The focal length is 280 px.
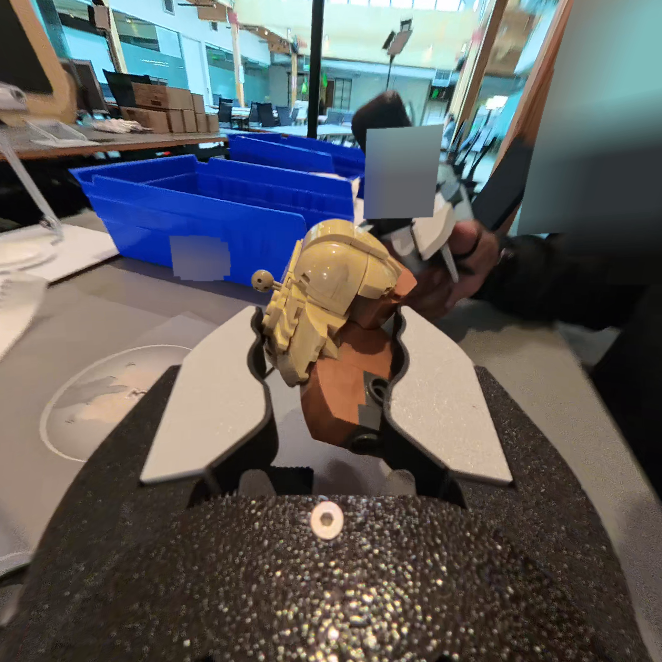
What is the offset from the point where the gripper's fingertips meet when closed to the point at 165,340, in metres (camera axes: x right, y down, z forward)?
(-0.153, 0.020, 0.115)

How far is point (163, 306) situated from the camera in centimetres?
30.1

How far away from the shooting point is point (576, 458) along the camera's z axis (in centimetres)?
20.5

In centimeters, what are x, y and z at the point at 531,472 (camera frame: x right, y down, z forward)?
(4.4, 3.1, 6.0)

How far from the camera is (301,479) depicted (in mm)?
174

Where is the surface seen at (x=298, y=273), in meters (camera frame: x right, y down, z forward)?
(-0.013, -0.022, 0.107)

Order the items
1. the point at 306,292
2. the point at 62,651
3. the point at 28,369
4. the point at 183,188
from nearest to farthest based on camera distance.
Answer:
the point at 62,651 → the point at 306,292 → the point at 28,369 → the point at 183,188

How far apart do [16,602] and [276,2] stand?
754.6 centimetres

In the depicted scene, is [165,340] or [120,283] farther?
[120,283]

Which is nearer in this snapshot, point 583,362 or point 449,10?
point 583,362

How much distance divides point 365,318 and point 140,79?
3.34 meters

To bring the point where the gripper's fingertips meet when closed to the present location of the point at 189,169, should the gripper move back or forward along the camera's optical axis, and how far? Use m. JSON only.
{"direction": "forward", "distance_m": 0.324}

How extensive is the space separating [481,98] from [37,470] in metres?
6.50

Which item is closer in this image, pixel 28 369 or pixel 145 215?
pixel 28 369

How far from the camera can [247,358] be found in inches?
3.65

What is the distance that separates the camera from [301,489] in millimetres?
169

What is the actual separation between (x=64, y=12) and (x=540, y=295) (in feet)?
23.72

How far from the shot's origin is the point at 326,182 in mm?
435

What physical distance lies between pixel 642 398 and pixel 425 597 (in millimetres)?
314

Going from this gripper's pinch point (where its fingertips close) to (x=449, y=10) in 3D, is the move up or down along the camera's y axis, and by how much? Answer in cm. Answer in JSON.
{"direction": "up", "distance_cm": 511.4}

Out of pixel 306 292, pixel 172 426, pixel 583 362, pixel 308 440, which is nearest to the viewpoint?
pixel 172 426

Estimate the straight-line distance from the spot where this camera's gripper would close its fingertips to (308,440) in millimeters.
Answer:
104

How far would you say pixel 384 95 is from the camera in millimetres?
221

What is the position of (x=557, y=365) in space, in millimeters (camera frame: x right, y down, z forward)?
(234, 36, 287)

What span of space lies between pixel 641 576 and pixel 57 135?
2262mm

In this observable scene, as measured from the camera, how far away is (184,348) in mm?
252

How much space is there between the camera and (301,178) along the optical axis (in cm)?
44.1
